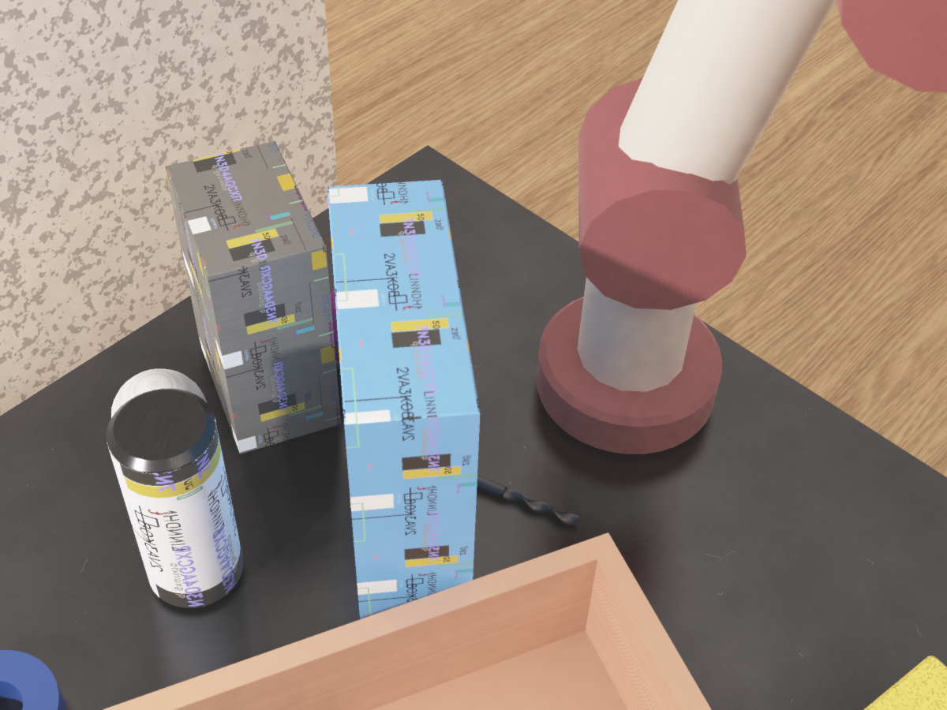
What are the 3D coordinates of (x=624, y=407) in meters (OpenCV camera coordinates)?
(0.091, 0.032, 0.778)

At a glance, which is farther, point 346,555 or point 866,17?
point 346,555

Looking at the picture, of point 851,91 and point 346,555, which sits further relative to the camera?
point 851,91

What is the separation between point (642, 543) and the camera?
755 mm

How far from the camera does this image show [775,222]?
6.494 ft

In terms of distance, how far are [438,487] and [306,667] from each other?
11.6 cm

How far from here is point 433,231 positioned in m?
0.624

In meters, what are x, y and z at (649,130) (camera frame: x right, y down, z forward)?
(0.089, -0.114, 0.655)

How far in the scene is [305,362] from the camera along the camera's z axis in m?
0.754

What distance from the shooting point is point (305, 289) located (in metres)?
0.711

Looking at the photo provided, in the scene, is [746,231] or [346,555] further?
[746,231]

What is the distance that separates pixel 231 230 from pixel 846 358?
1.276m

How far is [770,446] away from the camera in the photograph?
80.5 cm

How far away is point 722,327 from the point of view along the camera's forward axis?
6.001 ft

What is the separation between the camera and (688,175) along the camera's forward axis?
0.656 meters

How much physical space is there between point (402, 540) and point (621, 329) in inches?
8.20

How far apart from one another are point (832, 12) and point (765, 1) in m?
1.918
